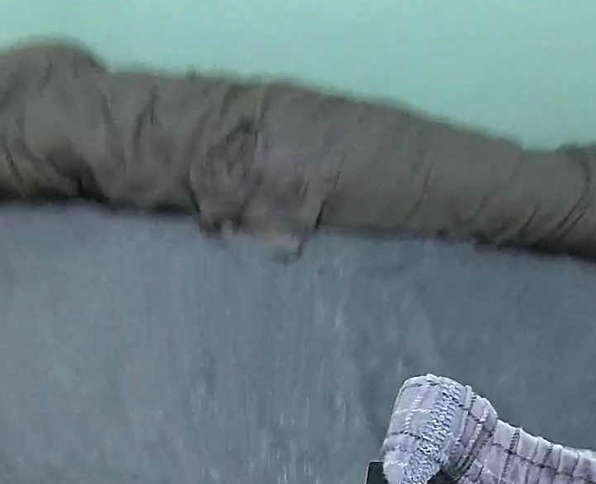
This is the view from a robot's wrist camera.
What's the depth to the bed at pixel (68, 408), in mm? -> About 404 millimetres from the camera.
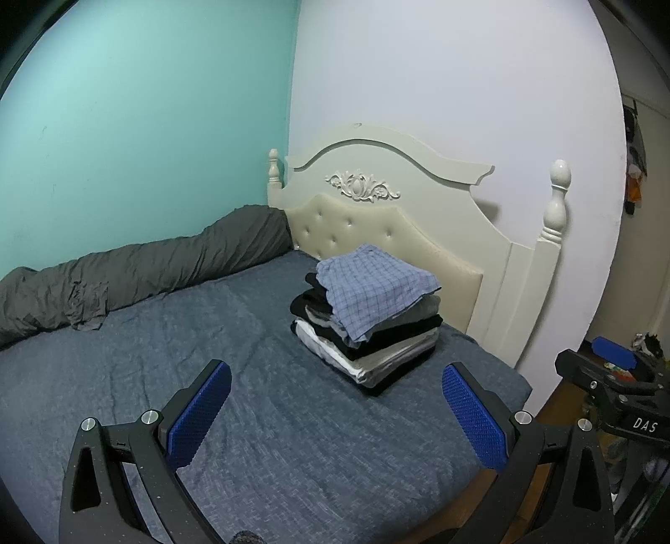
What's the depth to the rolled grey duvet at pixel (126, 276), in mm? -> About 797 millimetres from the camera.
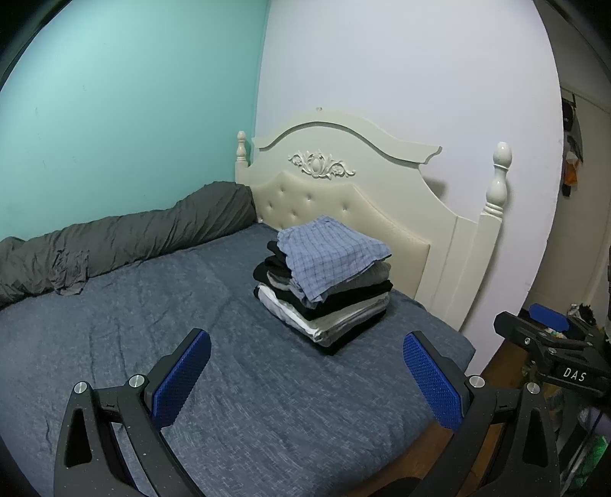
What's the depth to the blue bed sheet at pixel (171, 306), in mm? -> About 671 millimetres from the camera.
